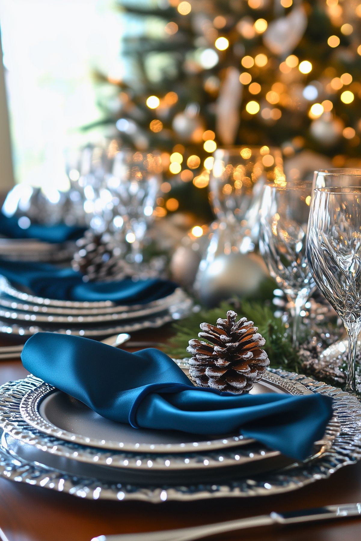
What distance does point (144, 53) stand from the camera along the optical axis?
108 inches

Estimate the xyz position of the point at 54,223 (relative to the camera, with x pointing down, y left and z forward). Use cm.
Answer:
(-12, 34, 148)

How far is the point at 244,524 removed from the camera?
30cm

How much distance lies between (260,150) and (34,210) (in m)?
0.79

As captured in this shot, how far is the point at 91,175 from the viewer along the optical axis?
4.05 feet

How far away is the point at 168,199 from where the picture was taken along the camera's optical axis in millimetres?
2678

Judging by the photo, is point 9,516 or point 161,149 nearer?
point 9,516

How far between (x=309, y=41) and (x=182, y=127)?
0.62 metres

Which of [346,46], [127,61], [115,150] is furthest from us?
[127,61]

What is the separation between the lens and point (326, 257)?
451 millimetres

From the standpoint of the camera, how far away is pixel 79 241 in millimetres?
941

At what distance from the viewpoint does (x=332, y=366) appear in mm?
533

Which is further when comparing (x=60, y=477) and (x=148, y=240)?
(x=148, y=240)

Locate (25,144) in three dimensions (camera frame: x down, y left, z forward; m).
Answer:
(-0.87, 1.06, 3.81)

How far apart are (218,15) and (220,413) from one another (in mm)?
2286

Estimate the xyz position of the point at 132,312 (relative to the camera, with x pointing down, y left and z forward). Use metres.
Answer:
(0.05, 0.06, 0.70)

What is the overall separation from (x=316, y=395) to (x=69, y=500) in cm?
17

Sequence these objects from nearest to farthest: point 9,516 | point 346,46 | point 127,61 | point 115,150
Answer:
point 9,516
point 115,150
point 346,46
point 127,61

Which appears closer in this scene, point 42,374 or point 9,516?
point 9,516

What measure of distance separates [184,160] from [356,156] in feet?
2.52

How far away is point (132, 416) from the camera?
379 millimetres

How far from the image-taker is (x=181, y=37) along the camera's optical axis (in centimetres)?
258

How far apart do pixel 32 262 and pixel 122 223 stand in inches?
9.2
